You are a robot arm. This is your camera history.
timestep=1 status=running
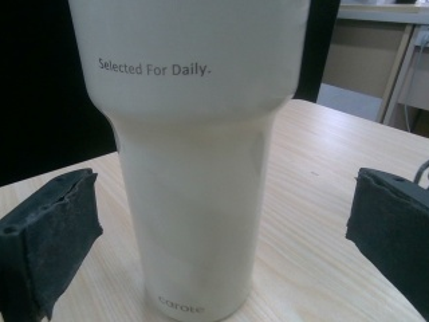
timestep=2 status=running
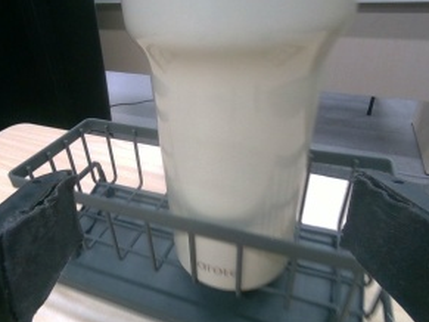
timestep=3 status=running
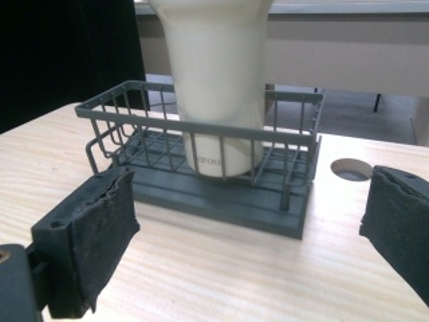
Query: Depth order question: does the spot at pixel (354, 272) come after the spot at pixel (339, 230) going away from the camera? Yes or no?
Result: no
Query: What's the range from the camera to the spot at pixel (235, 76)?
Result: The spot at pixel (235, 76) sits about 221 mm away.
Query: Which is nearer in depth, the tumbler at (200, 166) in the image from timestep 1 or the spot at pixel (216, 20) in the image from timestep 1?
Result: That's the spot at pixel (216, 20) in the image from timestep 1.
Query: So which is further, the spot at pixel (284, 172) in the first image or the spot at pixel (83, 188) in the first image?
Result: The spot at pixel (284, 172) in the first image is farther.
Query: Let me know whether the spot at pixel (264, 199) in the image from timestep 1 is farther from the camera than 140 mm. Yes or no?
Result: yes
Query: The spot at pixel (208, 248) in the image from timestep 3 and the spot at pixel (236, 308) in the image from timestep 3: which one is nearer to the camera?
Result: Looks like the spot at pixel (236, 308) in the image from timestep 3.
